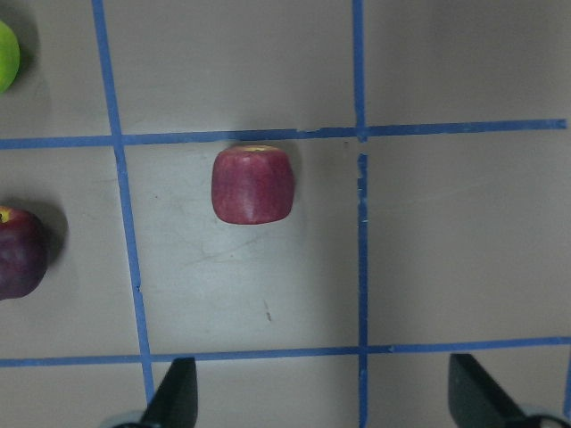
Operator: Relative to the hand, does the red apple at [252, 176] fall on the left or right?
Robot: It's left for the red apple at [252, 176].
Operator: up/down in my cam frame to face the red apple at [252, 176]
Robot: Move up in the image.
Operator: How much further along its pointing direction must the tool tip go to reach the level of the red apple at [252, 176]?
Robot: 197mm.
